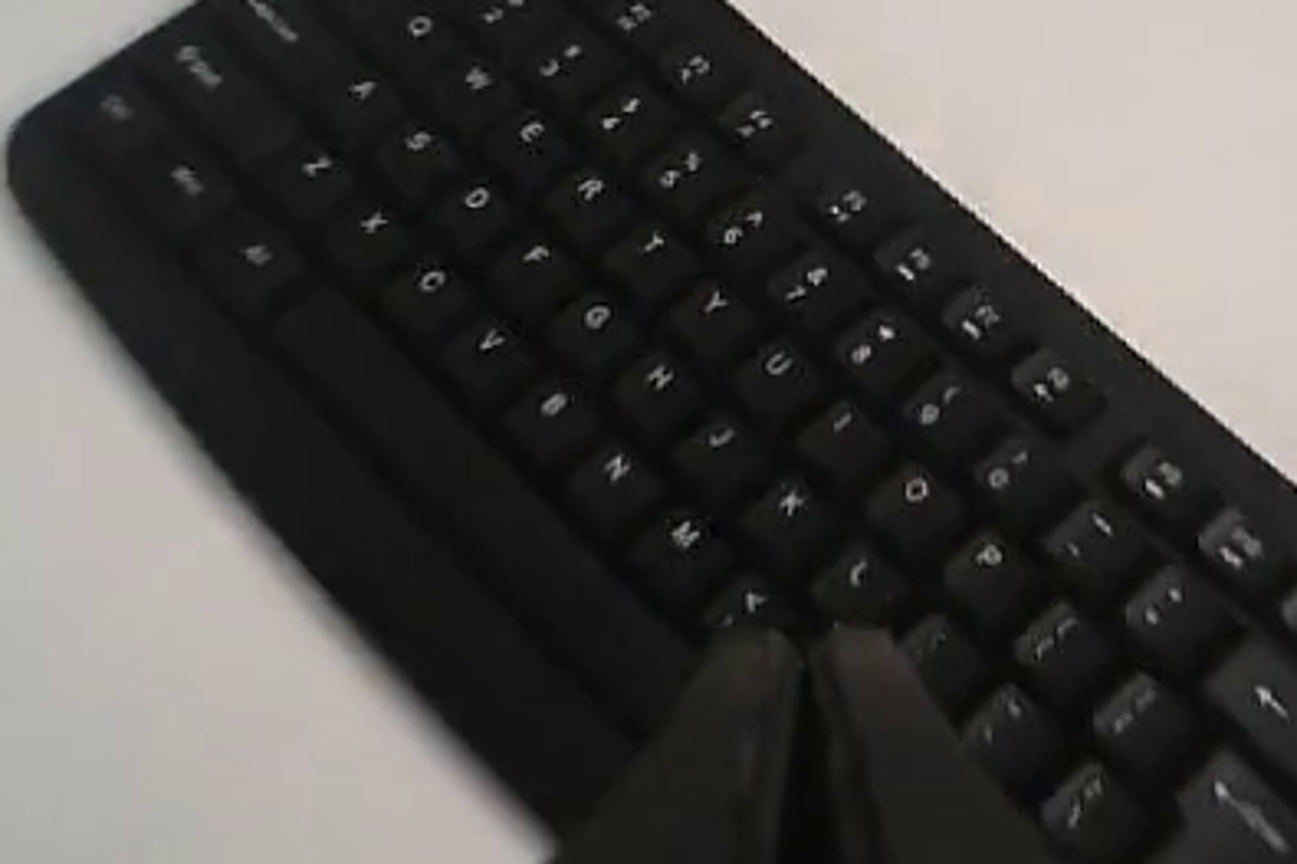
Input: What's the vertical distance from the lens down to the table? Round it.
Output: approx. 0.30 m
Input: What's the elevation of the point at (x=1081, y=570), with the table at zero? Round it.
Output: approx. 0.02 m
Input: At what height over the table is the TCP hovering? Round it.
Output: approx. 0.18 m
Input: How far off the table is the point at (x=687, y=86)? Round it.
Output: approx. 0.02 m
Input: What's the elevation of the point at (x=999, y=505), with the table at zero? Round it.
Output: approx. 0.02 m
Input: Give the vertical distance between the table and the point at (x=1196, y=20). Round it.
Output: approx. 0.00 m
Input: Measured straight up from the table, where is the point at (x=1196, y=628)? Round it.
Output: approx. 0.02 m
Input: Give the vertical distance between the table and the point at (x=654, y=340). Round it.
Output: approx. 0.02 m
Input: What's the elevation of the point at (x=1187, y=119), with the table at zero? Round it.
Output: approx. 0.00 m
